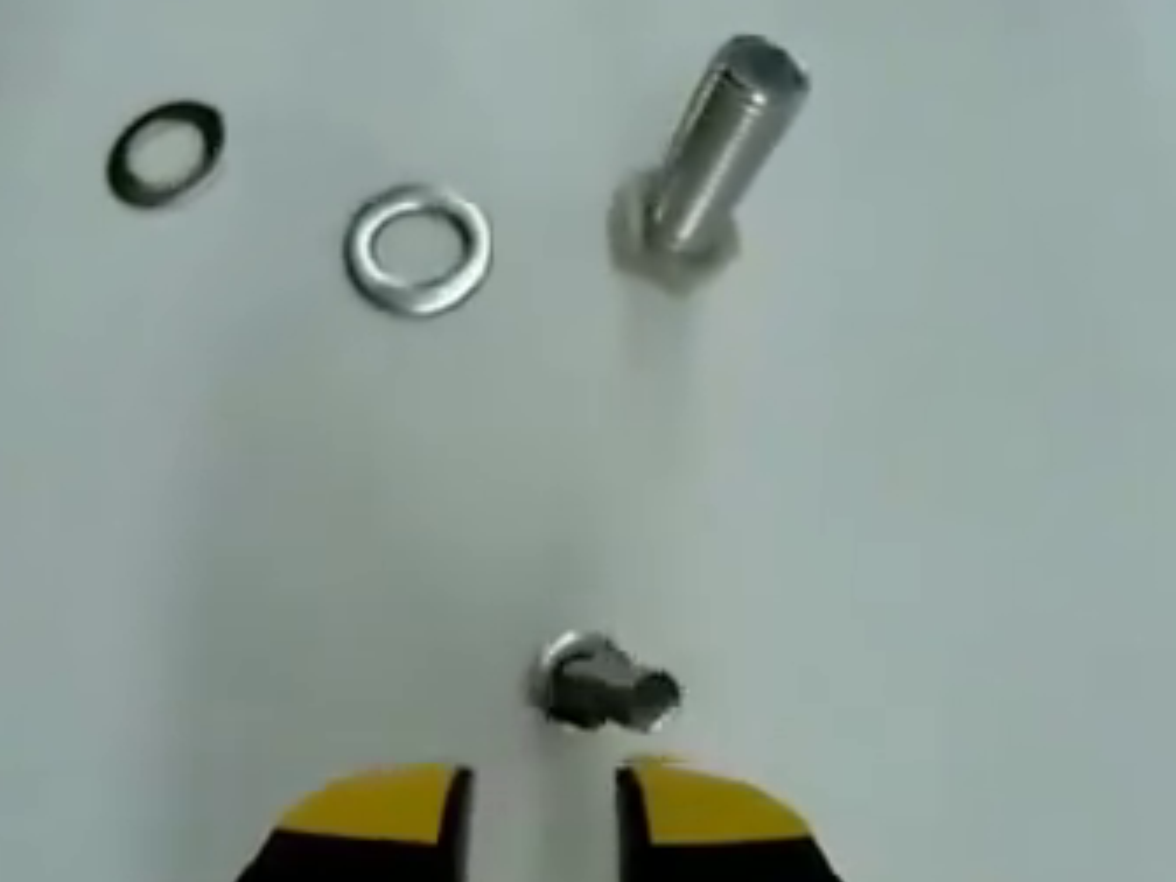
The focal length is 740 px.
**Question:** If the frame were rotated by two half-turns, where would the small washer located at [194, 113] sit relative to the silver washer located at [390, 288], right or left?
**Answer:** Left

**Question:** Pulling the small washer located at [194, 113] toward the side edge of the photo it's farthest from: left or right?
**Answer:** Right

